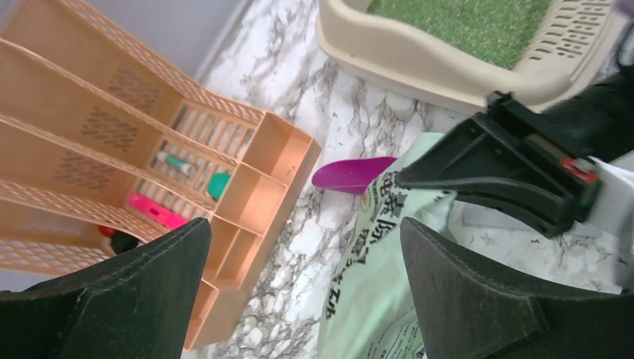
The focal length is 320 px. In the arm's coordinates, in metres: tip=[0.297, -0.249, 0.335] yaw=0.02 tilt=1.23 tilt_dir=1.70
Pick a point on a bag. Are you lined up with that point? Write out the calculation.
Bag: at (368, 325)
Going straight down, the gripper lands at: (354, 254)
Gap right in the image ≈ 0.011 m
Gap up in the image ≈ -0.050 m
Image right, in the arm's axes = (cos(yaw), sin(yaw)) = (cos(0.02), sin(0.02)) = (1.000, 0.020)
Image up, in the arm's axes = (-sin(yaw), cos(yaw)) = (-0.020, 1.000)
Move = gap right · image right + gap up · image up = 0.011 · (1.000, 0.020) + (-0.050) · (-0.020, 1.000) = (0.012, -0.050) m
Goal = tip + move = (0.297, -0.249) + (0.012, -0.050) = (0.309, -0.299) m
Distance to move = √(0.012² + (-0.050)²) = 0.051 m
Lined up (within 0.02 m)? 0.051 ≥ 0.02, so no
